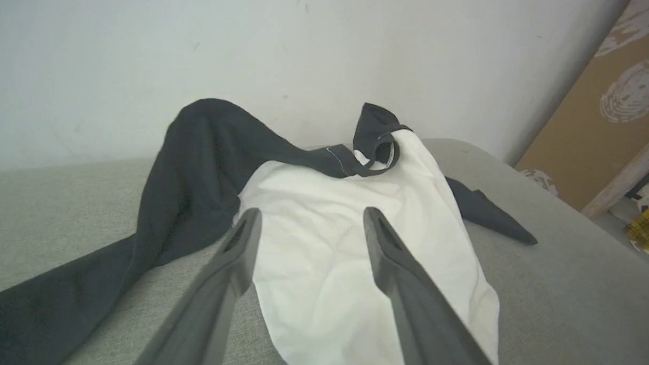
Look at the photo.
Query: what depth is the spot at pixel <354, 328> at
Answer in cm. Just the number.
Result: 19.6
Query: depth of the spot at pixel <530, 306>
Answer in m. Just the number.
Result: 0.261
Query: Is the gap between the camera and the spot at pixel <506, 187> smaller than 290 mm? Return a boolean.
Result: false
